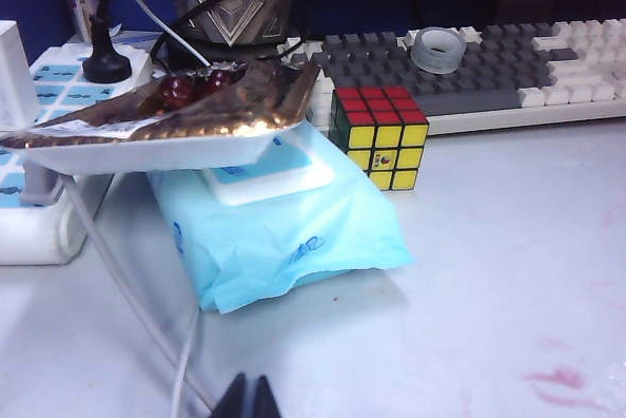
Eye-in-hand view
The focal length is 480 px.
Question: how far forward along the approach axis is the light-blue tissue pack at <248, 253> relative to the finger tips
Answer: 12.9 centimetres.

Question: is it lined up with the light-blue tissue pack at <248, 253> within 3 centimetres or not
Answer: No.

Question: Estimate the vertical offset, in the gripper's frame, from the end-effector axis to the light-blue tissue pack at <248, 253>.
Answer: Down by 6.6 centimetres.

